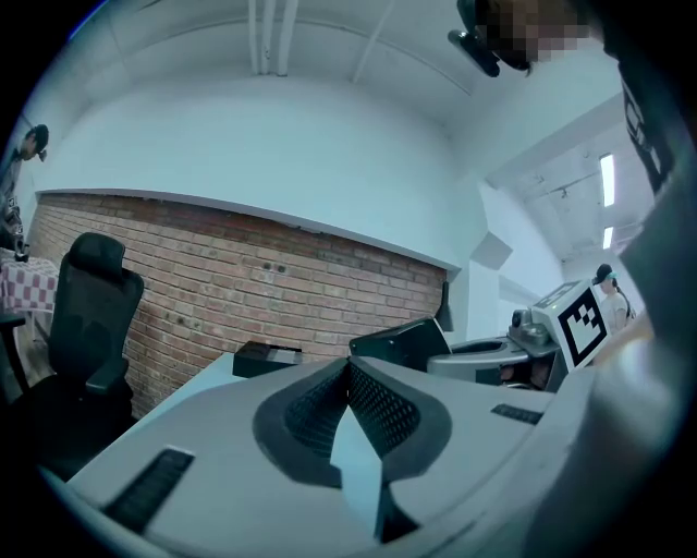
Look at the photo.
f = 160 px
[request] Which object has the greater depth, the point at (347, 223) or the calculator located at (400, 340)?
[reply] I think the point at (347, 223).
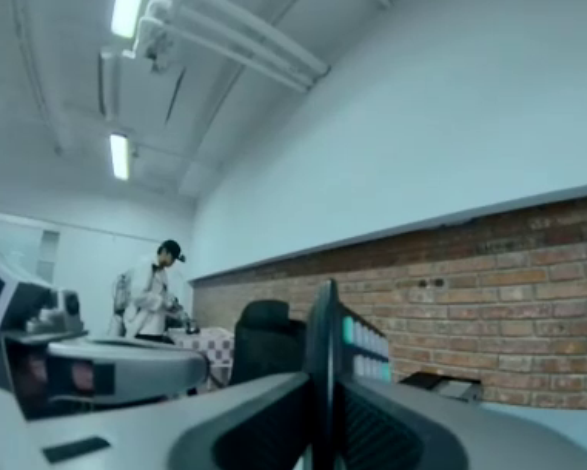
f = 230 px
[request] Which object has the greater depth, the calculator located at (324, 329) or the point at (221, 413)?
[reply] I think the calculator located at (324, 329).
